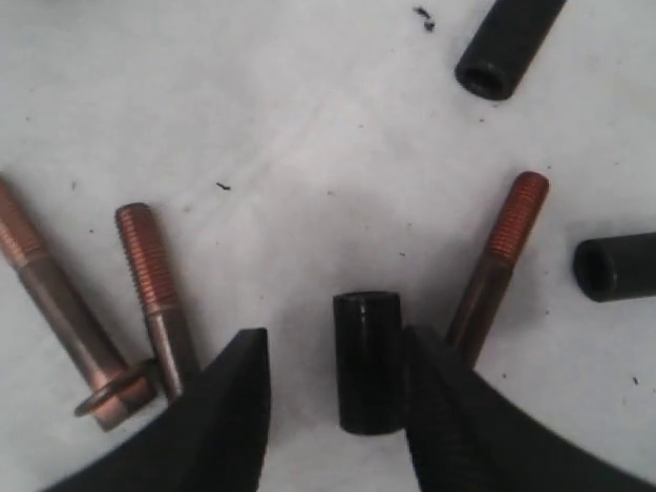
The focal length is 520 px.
**Question:** The spot at <376, 451> from the counter seen at <307, 121>, distance?
**Answer:** 9.5 cm.

**Question:** The spot at <155, 431> from the spot at <127, 256>, distance?
**Answer:** 6.4 cm.

**Question:** The spot at <542, 85> from the spot at <100, 317>, distance?
**Answer:** 14.4 cm.

